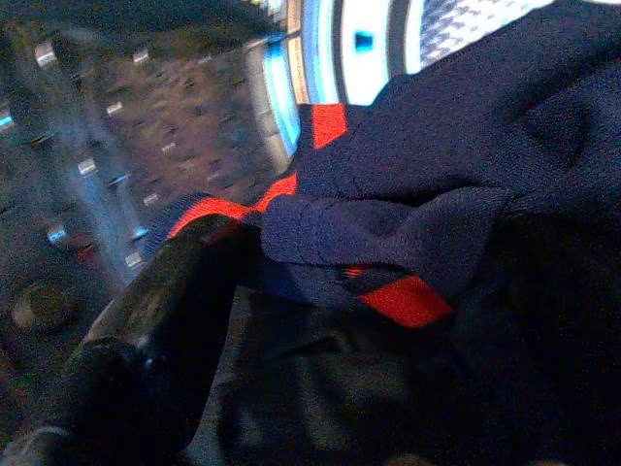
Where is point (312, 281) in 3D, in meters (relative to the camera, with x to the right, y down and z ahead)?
(0.000, 0.012, 0.092)

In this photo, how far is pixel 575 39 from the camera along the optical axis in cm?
7.4

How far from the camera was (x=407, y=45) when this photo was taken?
0.392 metres

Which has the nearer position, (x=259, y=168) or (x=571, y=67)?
(x=571, y=67)

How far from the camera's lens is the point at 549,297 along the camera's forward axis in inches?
3.06

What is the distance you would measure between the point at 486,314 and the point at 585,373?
0.068 ft

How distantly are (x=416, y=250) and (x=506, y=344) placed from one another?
3.0 cm

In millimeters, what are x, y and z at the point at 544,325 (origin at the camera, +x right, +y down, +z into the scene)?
(46, 19, 78)

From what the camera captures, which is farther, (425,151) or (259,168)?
(259,168)

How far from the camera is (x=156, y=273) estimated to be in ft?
0.205

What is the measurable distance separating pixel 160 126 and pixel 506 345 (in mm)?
335

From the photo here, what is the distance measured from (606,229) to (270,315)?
0.071m

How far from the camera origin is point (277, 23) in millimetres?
376

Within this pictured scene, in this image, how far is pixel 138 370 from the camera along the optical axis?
5.5cm

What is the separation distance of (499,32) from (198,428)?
0.330 feet

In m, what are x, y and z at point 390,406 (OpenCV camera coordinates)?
(0.016, 0.037, 0.081)

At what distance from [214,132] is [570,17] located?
13.29 inches

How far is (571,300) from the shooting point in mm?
72

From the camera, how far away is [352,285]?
0.088m

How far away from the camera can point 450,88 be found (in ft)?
0.281

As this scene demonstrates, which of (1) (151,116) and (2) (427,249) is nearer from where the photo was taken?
(2) (427,249)
